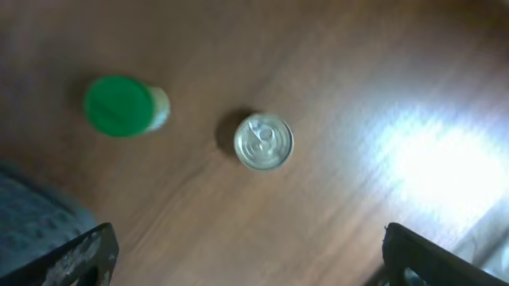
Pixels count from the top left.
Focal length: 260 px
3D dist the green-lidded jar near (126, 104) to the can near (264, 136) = 165 millimeters.
